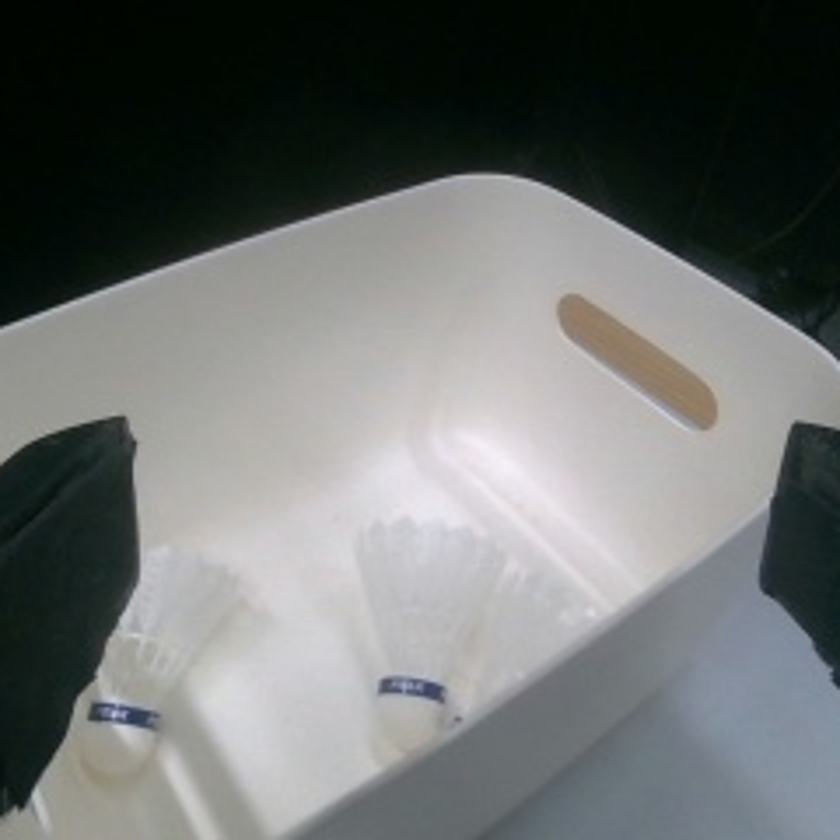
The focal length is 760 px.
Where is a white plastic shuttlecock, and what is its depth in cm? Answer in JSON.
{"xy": [180, 603], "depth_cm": 33.2}
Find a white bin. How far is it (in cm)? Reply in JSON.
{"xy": [344, 372], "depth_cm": 34.6}
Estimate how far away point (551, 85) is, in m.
1.42
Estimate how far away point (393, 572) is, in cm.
35.1
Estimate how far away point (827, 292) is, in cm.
155.0
